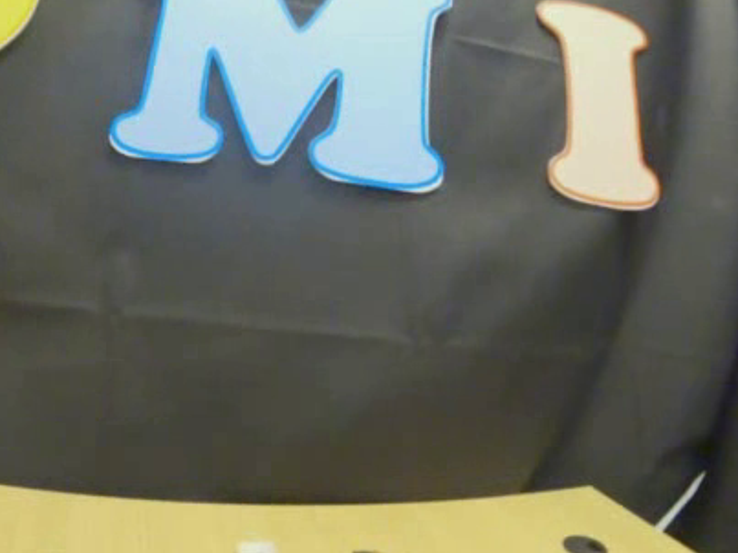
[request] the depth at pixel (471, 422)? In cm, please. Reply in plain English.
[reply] Pixel (471, 422) has a depth from the camera of 84.9 cm.
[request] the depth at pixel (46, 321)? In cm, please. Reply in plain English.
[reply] Pixel (46, 321) has a depth from the camera of 62.5 cm.
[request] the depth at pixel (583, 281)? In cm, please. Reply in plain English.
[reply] Pixel (583, 281) has a depth from the camera of 86.8 cm.
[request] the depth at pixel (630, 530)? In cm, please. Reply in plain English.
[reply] Pixel (630, 530) has a depth from the camera of 64.8 cm.
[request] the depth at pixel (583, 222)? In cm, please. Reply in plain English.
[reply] Pixel (583, 222) has a depth from the camera of 85.4 cm.
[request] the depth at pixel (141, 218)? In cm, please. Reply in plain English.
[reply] Pixel (141, 218) has a depth from the camera of 66.2 cm.
